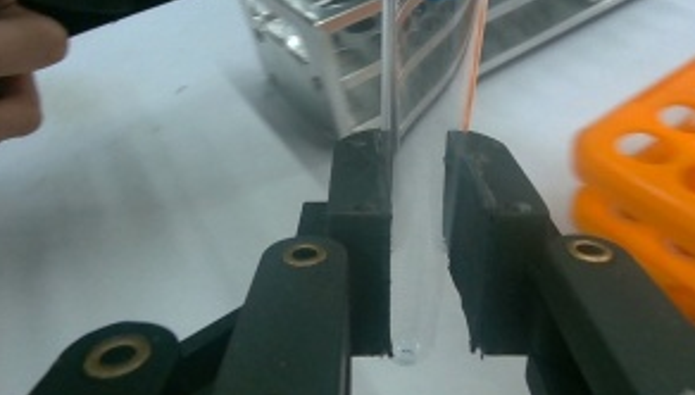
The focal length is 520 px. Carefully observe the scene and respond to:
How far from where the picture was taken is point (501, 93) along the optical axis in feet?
0.906

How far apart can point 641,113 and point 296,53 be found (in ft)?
0.515

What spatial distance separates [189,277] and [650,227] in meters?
0.178

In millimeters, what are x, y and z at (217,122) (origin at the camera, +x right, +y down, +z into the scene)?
(-75, -44, 305)

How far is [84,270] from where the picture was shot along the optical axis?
24.1 cm

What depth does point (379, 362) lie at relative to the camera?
18.2 centimetres

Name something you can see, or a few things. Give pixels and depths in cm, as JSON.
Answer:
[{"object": "tube", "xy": [427, 74], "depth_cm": 6.6}]

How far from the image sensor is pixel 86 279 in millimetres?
236

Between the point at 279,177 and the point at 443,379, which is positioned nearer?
the point at 443,379

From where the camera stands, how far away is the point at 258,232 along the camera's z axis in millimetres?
237

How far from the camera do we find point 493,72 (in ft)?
0.953

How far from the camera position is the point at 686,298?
0.155m

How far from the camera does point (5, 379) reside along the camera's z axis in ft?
0.678

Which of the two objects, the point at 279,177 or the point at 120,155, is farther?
the point at 120,155

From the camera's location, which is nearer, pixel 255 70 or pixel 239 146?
pixel 239 146

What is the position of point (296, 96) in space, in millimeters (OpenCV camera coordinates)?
(-27, -55, 283)

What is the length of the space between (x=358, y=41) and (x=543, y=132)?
0.101 metres
